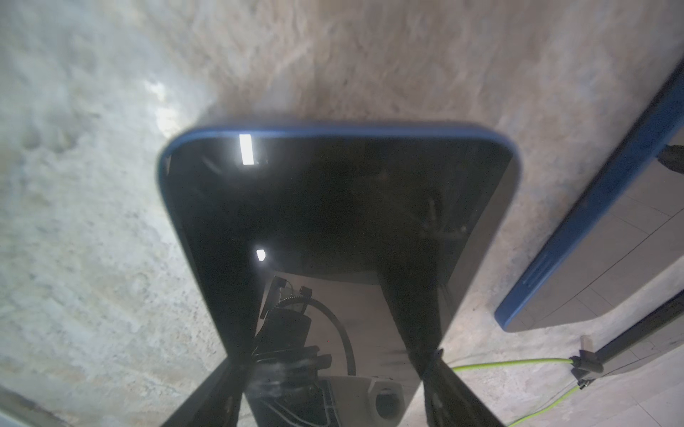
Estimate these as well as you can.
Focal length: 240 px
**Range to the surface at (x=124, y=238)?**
It's roughly 2.4in from the lens.

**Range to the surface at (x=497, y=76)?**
It's roughly 2.1in from the lens.

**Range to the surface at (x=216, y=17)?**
It's roughly 1.6in from the lens.

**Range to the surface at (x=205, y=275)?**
It's roughly 2.5in from the lens.

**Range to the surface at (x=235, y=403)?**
It's roughly 3.3in from the lens.

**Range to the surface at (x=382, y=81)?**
It's roughly 2.0in from the lens.

